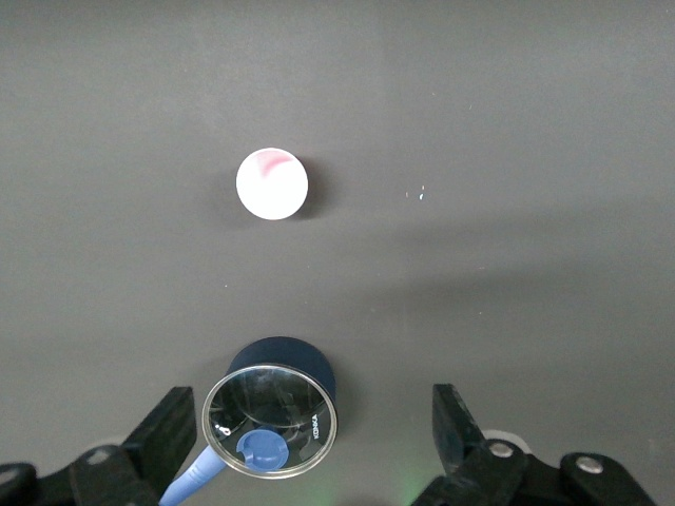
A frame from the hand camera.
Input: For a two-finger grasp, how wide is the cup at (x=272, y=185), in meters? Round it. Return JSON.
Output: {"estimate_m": 0.08}
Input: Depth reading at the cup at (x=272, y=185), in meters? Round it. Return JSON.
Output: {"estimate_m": 0.45}
